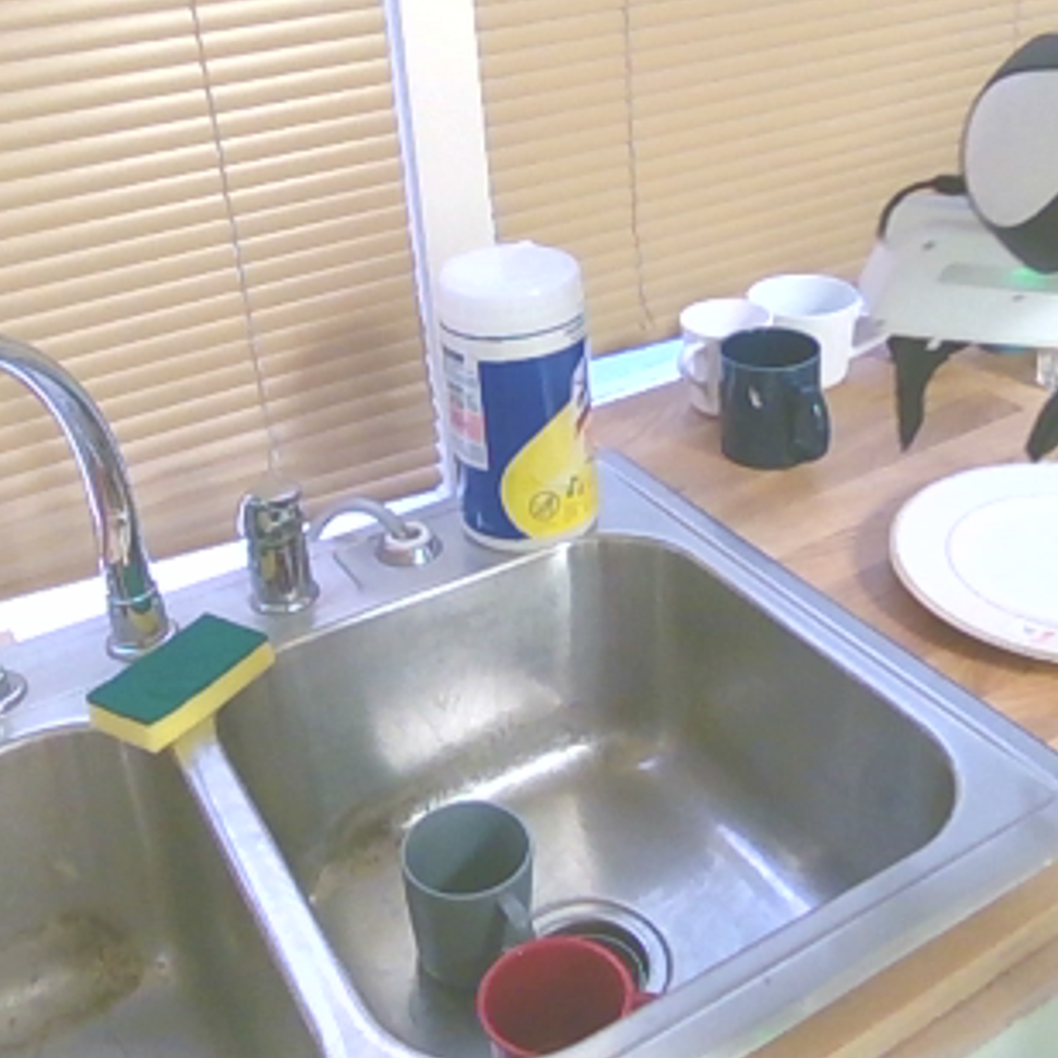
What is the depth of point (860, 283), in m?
0.758
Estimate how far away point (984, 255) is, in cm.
72.0
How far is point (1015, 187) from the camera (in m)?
0.558
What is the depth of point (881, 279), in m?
0.732
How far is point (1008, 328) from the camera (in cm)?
75.2
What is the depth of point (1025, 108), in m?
0.554
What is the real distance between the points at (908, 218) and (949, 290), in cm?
4.8
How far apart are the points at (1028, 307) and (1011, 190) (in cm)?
20.0
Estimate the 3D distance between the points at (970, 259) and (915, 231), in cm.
3.6
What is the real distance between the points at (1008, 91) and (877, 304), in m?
0.193
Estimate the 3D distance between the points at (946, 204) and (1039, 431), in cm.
19.5
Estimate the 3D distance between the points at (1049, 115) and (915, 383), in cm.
27.0
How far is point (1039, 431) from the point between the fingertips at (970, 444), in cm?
4.3
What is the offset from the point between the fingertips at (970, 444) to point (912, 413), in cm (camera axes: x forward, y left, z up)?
-3.3, 4.4, 2.1
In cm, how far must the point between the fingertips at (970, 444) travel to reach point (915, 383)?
7.8
